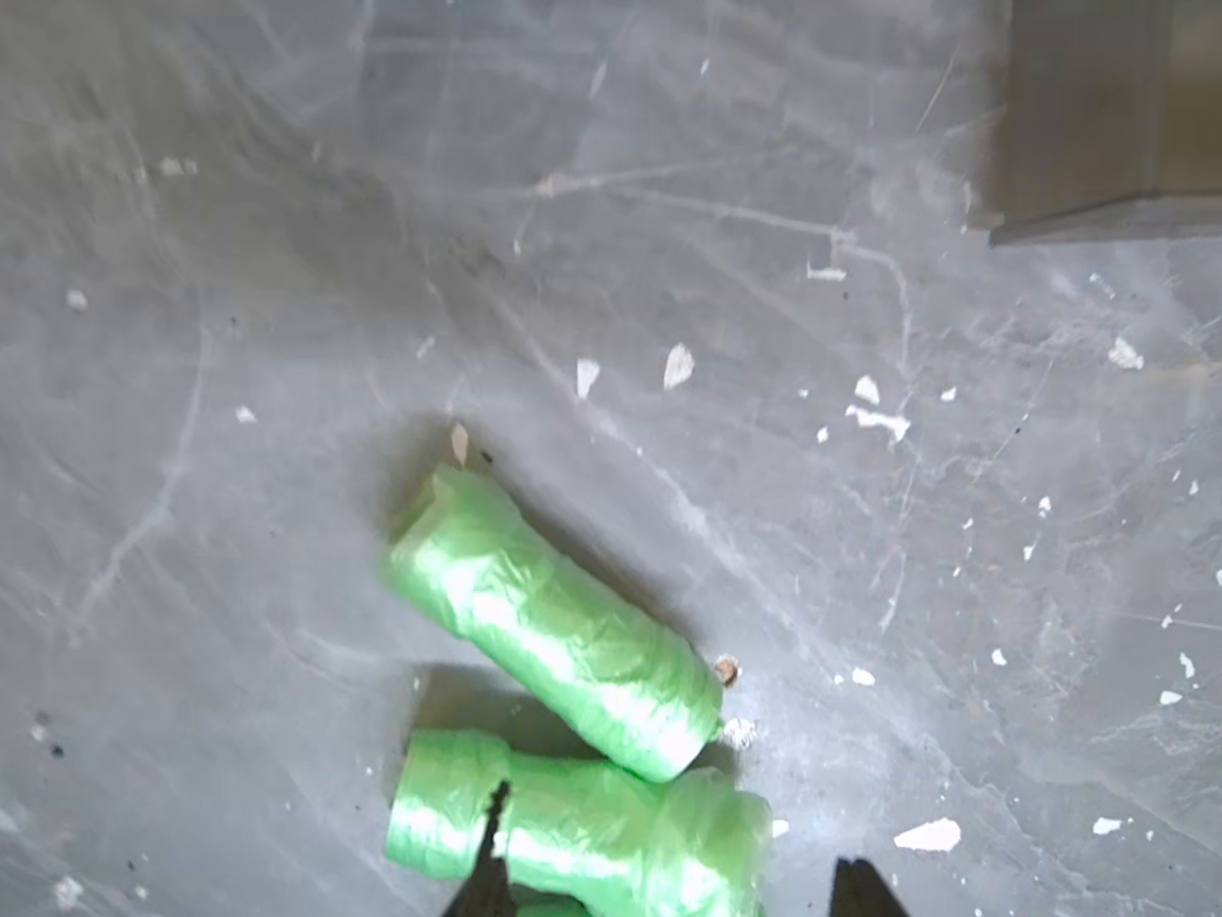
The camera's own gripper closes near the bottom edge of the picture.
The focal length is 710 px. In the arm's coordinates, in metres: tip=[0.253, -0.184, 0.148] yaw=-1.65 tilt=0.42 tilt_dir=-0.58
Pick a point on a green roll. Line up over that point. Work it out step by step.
Green roll: at (605, 664)
Where the gripper would land: (583, 649)
Offset right in the image ≈ 0.006 m
Offset up in the image ≈ -0.005 m
Image right, in the arm's axes = (cos(yaw), sin(yaw)) = (cos(-1.65), sin(-1.65)) = (-0.079, -0.997)
Image up, in the arm's axes = (-sin(yaw), cos(yaw)) = (0.997, -0.079)
Move = offset right × image right + offset up × image up = 0.006 × (-0.079, -0.997) + (-0.005) × (0.997, -0.079) = (-0.005, -0.006) m
Goal = tip + move = (0.253, -0.184) + (-0.005, -0.006) = (0.248, -0.190) m
Length of the move = √((-0.005)² + (-0.006)²) = 0.008 m
Lined up before moving (within 0.02 m)? 0.008 < 0.02, so yes
